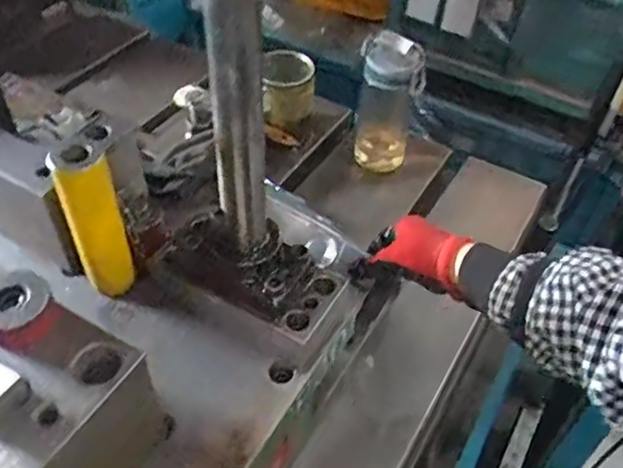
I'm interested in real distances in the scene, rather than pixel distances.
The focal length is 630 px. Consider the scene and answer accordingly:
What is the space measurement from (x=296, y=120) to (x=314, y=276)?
393 mm

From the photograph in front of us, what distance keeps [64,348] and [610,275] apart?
0.363m

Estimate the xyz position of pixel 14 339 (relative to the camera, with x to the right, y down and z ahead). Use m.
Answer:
(-0.179, 0.064, 0.378)

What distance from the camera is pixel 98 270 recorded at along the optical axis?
1.702ft

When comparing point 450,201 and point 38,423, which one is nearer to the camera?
point 38,423

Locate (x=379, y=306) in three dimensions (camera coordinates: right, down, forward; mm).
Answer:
(68, 73, 630)

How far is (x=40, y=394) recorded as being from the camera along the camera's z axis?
361mm

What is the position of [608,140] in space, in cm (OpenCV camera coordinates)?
(42.8, -13.5, 90.9)

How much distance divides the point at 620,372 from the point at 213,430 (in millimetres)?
279

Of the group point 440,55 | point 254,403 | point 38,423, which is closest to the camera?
point 38,423

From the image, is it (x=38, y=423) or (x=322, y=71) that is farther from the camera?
(x=322, y=71)

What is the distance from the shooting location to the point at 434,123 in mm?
1812

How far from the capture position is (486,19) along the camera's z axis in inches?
60.09

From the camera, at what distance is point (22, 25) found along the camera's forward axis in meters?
1.124

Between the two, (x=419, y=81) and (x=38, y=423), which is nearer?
(x=38, y=423)

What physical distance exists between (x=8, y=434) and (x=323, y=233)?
403 mm

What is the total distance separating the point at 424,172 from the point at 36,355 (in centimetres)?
63.0

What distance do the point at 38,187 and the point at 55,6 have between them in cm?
73.0

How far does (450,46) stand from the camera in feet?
5.258

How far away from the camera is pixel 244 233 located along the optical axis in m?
0.451

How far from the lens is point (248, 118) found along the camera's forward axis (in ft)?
1.276

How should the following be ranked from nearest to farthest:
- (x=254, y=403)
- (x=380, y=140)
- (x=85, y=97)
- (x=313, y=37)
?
(x=254, y=403)
(x=380, y=140)
(x=85, y=97)
(x=313, y=37)

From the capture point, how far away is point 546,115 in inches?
69.55
